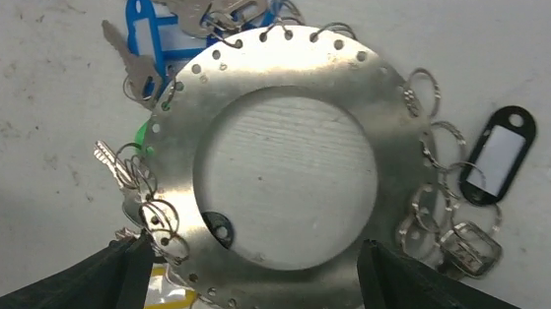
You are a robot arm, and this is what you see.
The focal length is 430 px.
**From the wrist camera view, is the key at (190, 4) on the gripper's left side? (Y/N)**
Y

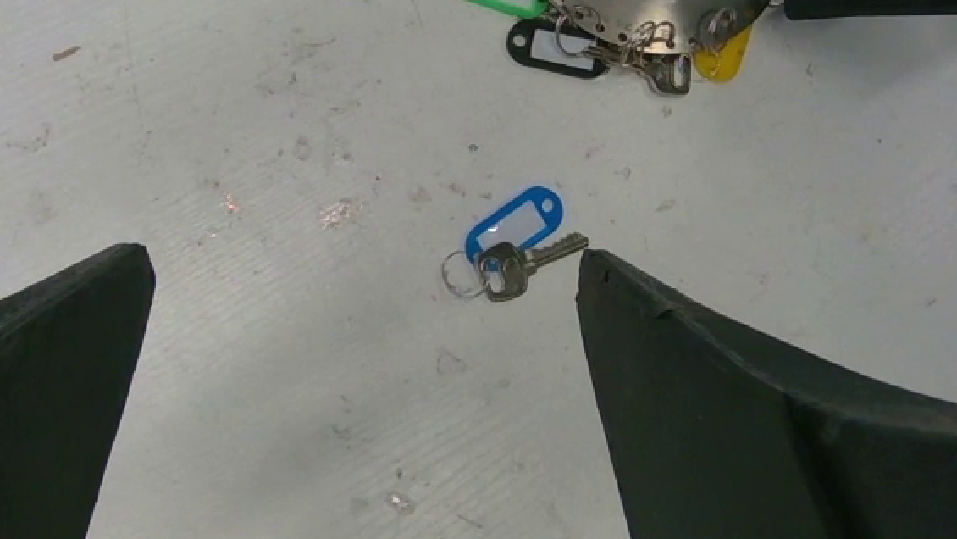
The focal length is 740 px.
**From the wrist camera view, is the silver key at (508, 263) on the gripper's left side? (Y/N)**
N

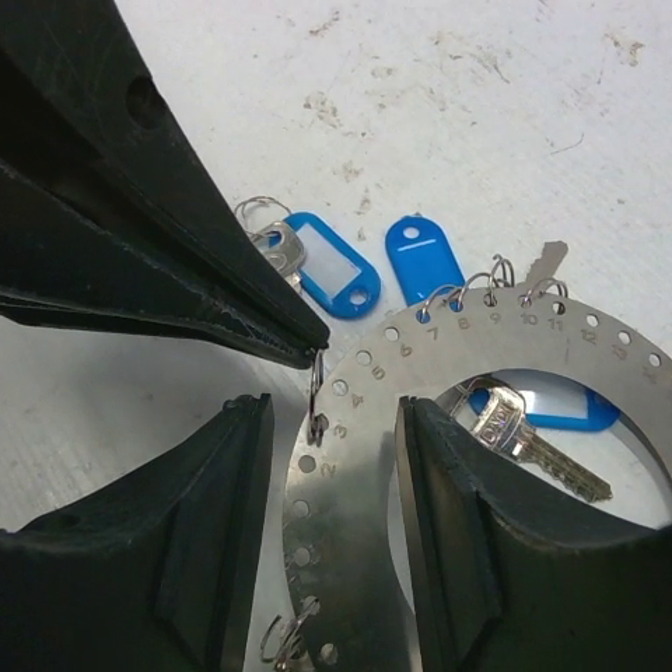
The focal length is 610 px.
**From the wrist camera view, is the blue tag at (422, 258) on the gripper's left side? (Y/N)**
N

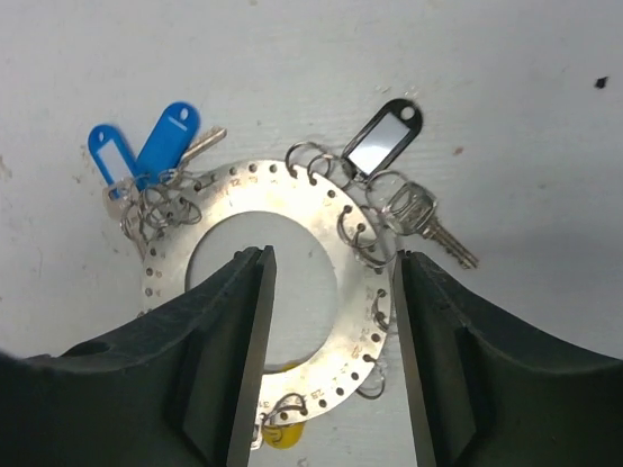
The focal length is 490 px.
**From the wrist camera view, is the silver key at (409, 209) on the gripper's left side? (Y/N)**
N

